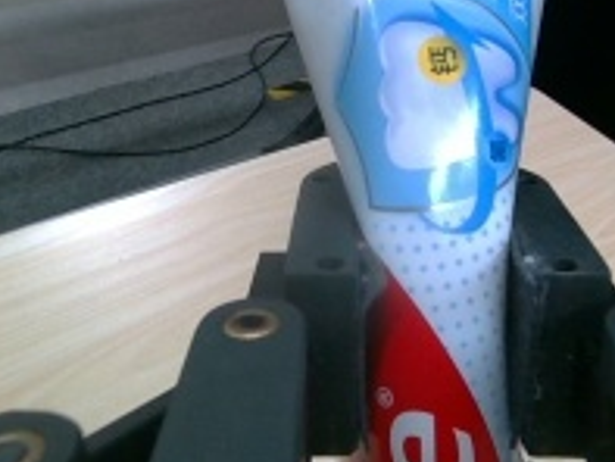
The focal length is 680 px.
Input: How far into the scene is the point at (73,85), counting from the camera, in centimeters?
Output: ~166.3 cm.
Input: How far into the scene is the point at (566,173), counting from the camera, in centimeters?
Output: ~49.1 cm.
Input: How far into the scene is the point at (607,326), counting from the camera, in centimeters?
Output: ~7.1 cm.
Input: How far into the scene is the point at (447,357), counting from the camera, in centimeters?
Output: ~8.1 cm.
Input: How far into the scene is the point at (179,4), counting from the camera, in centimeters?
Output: ~186.3 cm.
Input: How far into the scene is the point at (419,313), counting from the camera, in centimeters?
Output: ~8.2 cm.
